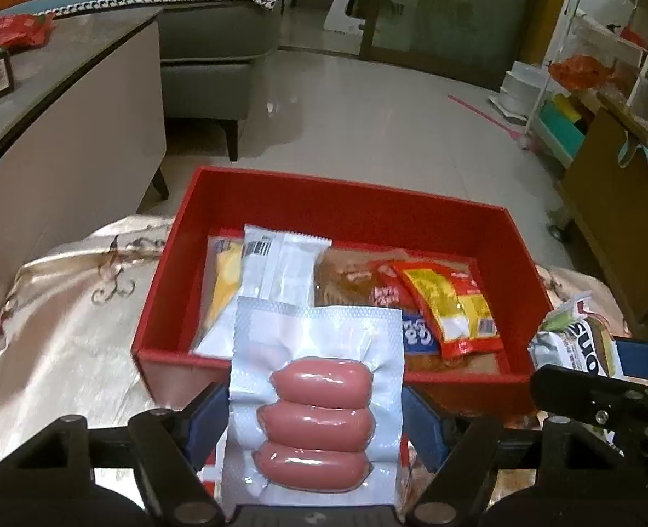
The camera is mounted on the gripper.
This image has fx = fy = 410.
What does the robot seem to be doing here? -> It seems to be moving packaged food into or out of an open container.
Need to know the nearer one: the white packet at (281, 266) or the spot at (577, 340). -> The spot at (577, 340).
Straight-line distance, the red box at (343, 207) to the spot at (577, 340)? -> 24.0 cm.
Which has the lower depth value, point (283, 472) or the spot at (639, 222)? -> Point (283, 472).
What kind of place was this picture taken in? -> It looks like an indoor room with a shiny pale tiled floor, furniture and a shelf of odds and ends.
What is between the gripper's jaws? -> A clear-fronted pack of three sausages
